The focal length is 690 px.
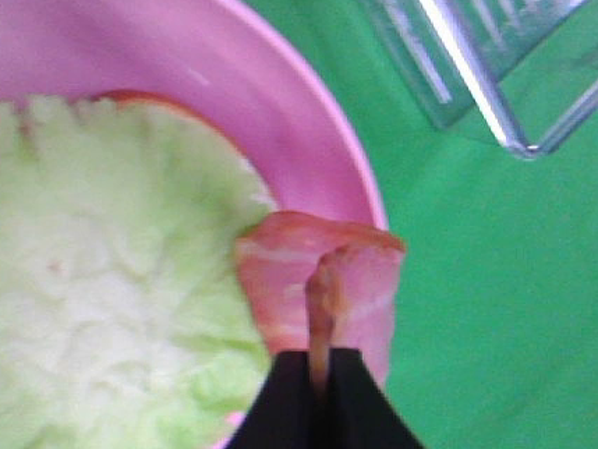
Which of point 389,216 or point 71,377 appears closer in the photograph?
point 71,377

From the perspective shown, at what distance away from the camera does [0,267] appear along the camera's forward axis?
0.571ft

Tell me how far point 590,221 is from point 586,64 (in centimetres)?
8.4

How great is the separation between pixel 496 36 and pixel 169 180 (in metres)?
0.150

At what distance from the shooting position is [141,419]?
0.646 feet

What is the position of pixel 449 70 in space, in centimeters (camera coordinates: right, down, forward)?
(5.7, -5.8, 25.8)

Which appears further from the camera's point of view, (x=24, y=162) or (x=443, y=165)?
(x=443, y=165)

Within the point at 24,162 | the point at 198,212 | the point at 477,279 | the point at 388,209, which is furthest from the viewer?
the point at 477,279

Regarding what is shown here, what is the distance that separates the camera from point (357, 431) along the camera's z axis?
0.089 metres

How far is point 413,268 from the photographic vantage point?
26.4cm

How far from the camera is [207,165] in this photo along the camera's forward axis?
0.194 meters

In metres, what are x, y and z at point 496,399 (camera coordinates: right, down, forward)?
(0.084, 0.074, 0.294)

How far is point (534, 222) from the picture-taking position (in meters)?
0.290

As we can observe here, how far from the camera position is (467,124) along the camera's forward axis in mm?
266

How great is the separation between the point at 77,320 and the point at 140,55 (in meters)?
0.076

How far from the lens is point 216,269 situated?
0.638ft

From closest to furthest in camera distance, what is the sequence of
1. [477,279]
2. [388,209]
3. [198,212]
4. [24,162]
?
1. [24,162]
2. [198,212]
3. [388,209]
4. [477,279]

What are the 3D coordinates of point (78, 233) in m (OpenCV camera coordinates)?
(-0.058, 0.002, 0.181)

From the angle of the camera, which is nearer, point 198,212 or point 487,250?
point 198,212

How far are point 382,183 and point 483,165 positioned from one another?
0.048 meters

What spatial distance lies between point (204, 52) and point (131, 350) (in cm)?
8.7

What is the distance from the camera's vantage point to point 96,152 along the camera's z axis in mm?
180

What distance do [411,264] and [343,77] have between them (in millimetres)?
76
